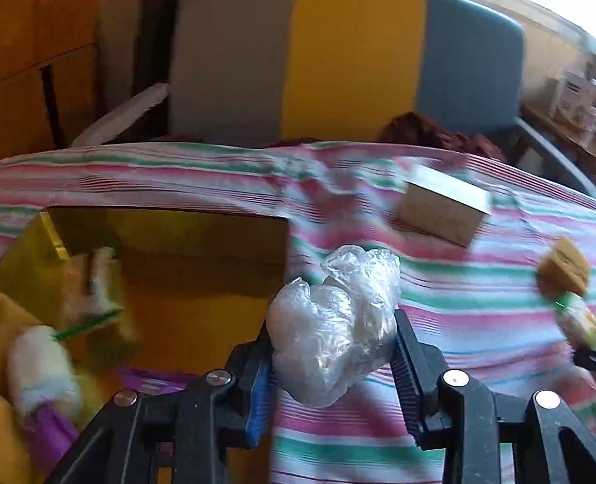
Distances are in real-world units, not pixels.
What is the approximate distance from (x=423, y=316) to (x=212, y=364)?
0.559 ft

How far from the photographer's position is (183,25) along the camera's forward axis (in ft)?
2.532

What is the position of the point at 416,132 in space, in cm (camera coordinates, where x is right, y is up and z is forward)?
(24.7, 23.3, 61.1)

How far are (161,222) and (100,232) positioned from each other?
0.079 metres

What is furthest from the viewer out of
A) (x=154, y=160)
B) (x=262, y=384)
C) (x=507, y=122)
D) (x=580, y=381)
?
(x=507, y=122)

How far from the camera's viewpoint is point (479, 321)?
9.51 inches

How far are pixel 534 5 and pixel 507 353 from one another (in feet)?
4.758

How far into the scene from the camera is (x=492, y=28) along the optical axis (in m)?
0.678

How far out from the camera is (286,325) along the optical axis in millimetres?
99

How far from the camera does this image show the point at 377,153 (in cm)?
47.2

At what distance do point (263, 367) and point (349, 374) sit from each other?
0.030 metres

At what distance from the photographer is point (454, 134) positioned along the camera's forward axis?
0.624 meters

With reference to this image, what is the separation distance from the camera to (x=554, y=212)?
1.272 ft

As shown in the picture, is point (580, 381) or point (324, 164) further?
point (324, 164)

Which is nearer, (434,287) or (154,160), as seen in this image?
(434,287)

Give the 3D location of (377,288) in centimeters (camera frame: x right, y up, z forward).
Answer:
(2.7, -1.6, 10.8)

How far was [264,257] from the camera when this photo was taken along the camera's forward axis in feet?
0.882

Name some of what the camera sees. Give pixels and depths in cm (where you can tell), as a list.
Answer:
- open gold-lined box (198, 234): 26.7 cm
- crumpled clear plastic bag (337, 326)
